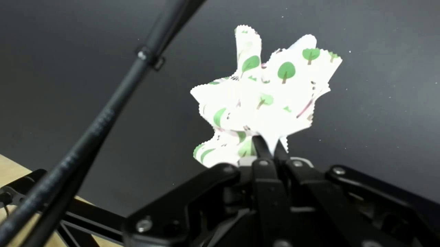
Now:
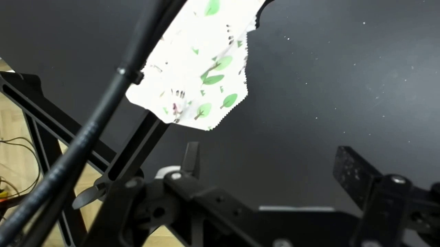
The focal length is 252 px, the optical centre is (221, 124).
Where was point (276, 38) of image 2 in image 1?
hidden
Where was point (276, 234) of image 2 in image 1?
on the gripper
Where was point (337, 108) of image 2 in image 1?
[337, 129]
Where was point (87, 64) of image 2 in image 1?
[74, 125]
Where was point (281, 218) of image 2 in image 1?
on the gripper
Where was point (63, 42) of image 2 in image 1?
[38, 105]
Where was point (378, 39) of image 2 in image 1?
[364, 65]
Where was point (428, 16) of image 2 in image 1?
[402, 41]
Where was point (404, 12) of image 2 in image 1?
[382, 39]
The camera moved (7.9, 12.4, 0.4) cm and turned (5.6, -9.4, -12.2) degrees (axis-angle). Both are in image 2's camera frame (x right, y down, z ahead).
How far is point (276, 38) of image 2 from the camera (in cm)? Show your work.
Match in image 1: hidden, so can't triangulate
Depth ≈ 41.0 cm
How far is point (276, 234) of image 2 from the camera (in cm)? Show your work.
Match in image 1: it moves with the camera, so can't triangulate
Depth ≈ 7.4 cm
